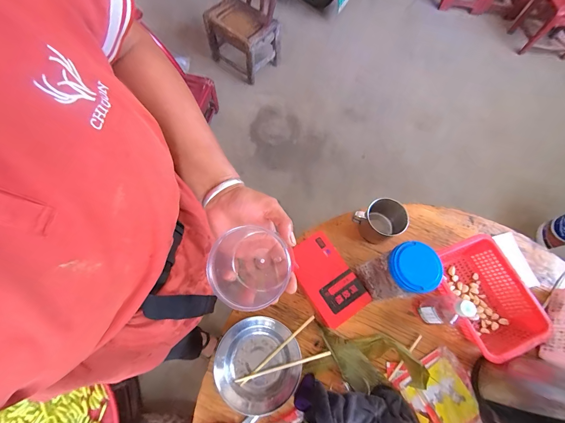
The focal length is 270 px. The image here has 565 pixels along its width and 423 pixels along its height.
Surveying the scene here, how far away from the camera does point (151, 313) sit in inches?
12.47

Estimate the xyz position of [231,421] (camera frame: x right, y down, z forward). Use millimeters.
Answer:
(-109, 450, 569)

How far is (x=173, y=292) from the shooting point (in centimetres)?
33.9

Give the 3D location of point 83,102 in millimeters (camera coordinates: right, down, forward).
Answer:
(-139, -77, 186)

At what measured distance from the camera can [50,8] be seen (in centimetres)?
17.7

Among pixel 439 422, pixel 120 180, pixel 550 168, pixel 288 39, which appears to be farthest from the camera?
pixel 288 39

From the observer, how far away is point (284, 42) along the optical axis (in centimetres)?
193.8

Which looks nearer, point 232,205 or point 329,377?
point 232,205

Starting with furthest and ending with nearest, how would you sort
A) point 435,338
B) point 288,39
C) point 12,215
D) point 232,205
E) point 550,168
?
1. point 288,39
2. point 550,168
3. point 435,338
4. point 232,205
5. point 12,215

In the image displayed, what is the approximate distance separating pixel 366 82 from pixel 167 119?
1.925 m

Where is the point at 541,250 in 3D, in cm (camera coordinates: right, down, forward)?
(72.0, 10.8, 73.9)

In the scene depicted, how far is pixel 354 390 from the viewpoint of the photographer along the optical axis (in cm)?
58.3

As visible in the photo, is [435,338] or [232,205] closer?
[232,205]

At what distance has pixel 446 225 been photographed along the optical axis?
758 mm

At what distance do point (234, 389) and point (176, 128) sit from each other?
1.828ft

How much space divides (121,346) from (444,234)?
789 millimetres

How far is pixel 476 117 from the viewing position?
1.593m

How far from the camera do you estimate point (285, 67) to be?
1.920 m

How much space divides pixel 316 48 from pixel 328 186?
1.148m

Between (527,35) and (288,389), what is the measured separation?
2.824 metres

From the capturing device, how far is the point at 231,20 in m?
1.521

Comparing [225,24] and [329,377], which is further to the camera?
[225,24]

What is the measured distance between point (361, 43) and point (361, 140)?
91.2cm
